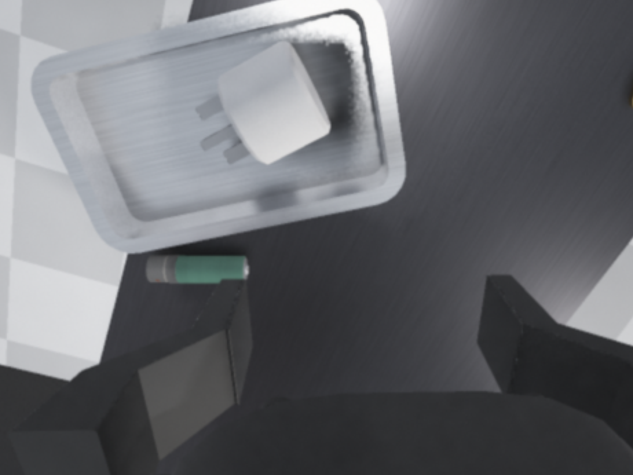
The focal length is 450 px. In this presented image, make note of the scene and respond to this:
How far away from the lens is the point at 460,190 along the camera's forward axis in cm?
22.7

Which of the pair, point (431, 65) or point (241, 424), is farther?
point (431, 65)

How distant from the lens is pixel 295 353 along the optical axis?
271 mm

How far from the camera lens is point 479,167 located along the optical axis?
222mm

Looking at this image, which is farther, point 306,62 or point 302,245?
point 302,245

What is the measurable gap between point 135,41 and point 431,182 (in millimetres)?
145

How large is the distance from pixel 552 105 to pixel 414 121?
6.5 cm

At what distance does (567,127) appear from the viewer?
0.700ft

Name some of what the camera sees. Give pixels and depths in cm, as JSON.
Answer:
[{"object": "charger", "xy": [266, 106], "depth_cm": 17.0}, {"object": "battery", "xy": [196, 269], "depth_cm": 23.3}, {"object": "tray", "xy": [158, 130], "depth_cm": 21.5}]

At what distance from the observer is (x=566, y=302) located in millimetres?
254

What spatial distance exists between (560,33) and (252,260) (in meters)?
0.182

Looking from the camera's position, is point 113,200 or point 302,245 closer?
point 113,200

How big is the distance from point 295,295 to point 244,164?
0.080m

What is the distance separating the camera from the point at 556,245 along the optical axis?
0.239 m

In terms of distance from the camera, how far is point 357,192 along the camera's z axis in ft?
0.670

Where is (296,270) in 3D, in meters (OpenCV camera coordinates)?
(-0.011, 0.018, 0.248)

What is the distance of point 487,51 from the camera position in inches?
7.89

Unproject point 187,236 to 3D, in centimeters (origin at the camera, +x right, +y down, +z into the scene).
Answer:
(-6.0, -0.1, 21.3)
